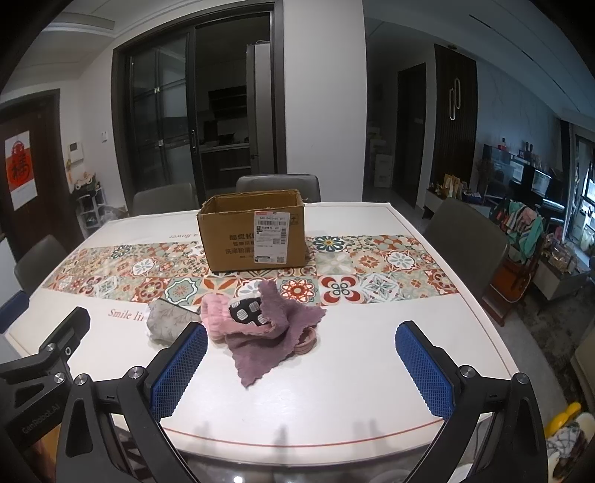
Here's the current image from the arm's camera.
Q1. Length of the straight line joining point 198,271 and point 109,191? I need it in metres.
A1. 2.00

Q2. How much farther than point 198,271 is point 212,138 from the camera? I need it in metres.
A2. 2.80

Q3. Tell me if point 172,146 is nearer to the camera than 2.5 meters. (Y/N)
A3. Y

